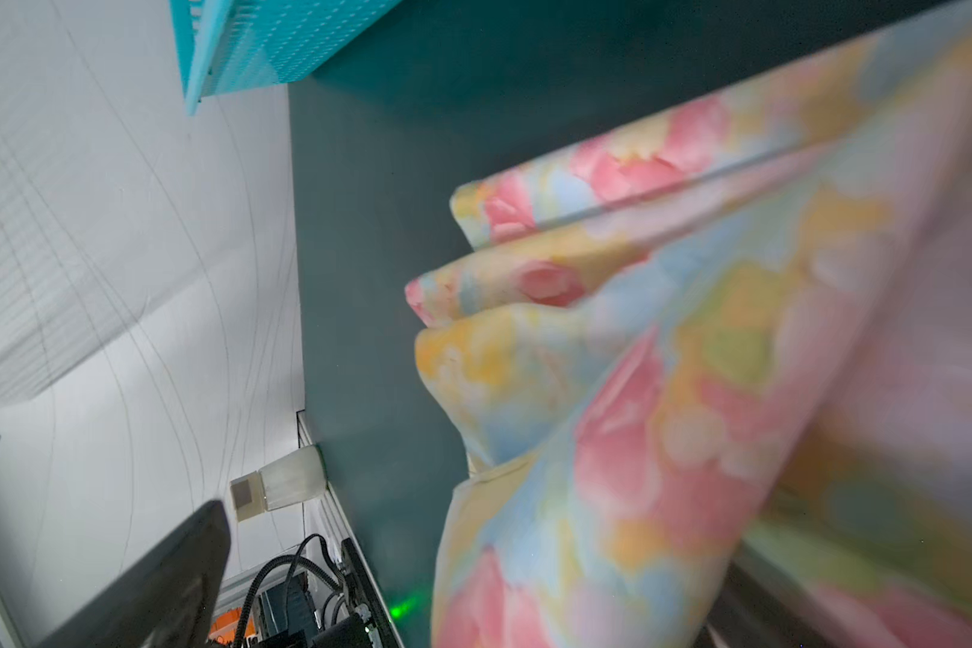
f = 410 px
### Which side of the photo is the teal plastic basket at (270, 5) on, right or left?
Left

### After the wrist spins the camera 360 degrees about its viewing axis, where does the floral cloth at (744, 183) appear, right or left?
Right

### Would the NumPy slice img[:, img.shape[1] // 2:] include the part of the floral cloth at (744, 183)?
Yes

